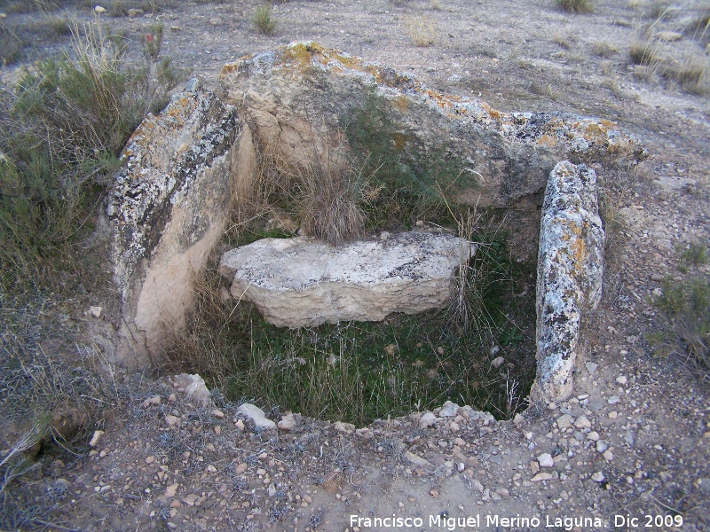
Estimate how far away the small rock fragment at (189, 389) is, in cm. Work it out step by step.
Edge pixels: (172, 379), (209, 394)
Actual size: about 21.5 cm
Apparent size = sqrt((209 - 172)^2 + (394 - 379)^2) = 40 px
Focal length: about 530 px
Distance = focal length * actual size / apparent size = 530 * 21.5 / 40 = 284.9 cm
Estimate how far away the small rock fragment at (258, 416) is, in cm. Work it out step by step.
Edge pixels: (239, 406), (275, 428)
Actual size: about 21.5 cm
Apparent size = sqrt((275 - 239)^2 + (428 - 406)^2) = 42 px
Distance = focal length * actual size / apparent size = 530 * 21.5 / 42 = 271.3 cm
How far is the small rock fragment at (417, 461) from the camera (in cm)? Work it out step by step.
Edge pixels: (403, 453), (433, 468)
Actual size: about 15.2 cm
Apparent size = sqrt((433 - 403)^2 + (468 - 453)^2) = 34 px
Distance = focal length * actual size / apparent size = 530 * 15.2 / 34 = 236.9 cm
